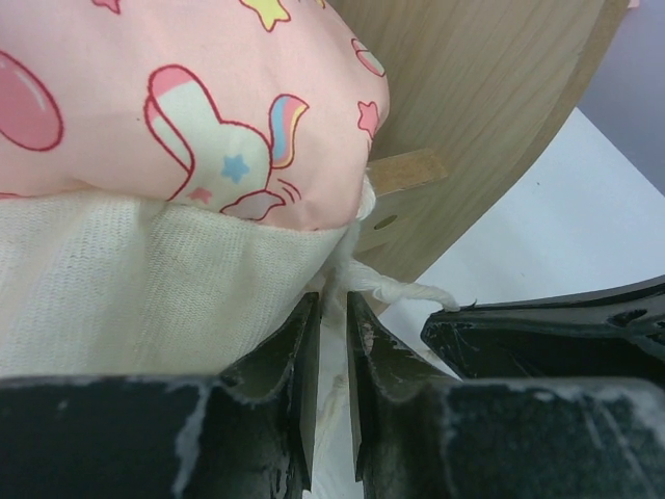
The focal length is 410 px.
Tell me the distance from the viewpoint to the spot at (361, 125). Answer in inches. It's roughly 3.6in from the lens.
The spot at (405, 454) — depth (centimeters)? 4.5cm, roughly.
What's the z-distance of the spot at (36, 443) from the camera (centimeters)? 3.0cm from the camera.
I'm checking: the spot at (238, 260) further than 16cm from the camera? Nope
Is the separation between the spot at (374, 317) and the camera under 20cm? Yep
